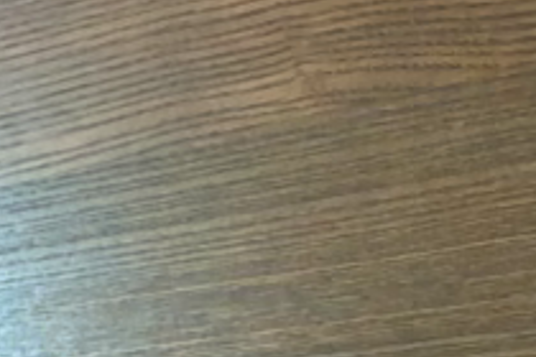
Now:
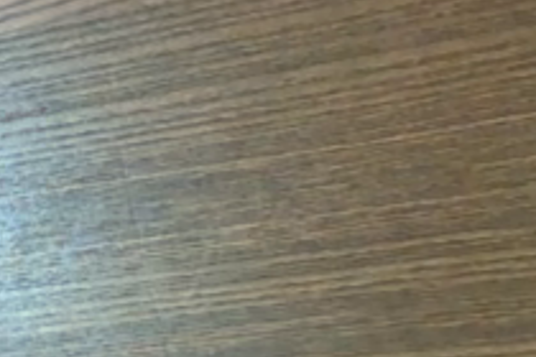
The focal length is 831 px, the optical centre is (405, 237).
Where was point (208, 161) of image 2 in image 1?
[241, 276]
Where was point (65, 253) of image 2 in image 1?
[116, 354]
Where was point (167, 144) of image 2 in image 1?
[207, 261]
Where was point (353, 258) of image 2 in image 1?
out of view
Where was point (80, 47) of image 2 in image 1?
[138, 180]
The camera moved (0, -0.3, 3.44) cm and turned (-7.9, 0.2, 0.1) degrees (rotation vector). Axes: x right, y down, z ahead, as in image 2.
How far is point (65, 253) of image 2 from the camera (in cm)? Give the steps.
Same point in image 1: (116, 354)
Lens distortion: small
With the camera's turn undone = (116, 354) rotated by (7.9, -0.2, -0.1) degrees = (116, 239)
Disparity in x = 116 - 65 = 51 px
Pixels from centre = 116 - 405 = -289 px
Depth = (focal length * move right - pixels from centre * move ahead) / disparity = (831 * 0 - (-289) * 3.44) / 51 = (0 - (-994.16)) / 51 = 994.16 / 51 = 19.5 cm
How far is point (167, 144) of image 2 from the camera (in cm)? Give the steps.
Same point in image 1: (207, 261)
Lens distortion: small
With the camera's turn undone = (207, 261) rotated by (7.9, -0.2, -0.1) degrees = (203, 146)
Disparity in x = 203 - 167 = 36 px
Pixels from centre = 203 - 405 = -202 px
Depth = (focal length * move right - pixels from centre * move ahead) / disparity = (831 * 0 - (-202) * 3.44) / 36 = (0 - (-694.88)) / 36 = 694.88 / 36 = 19.3 cm
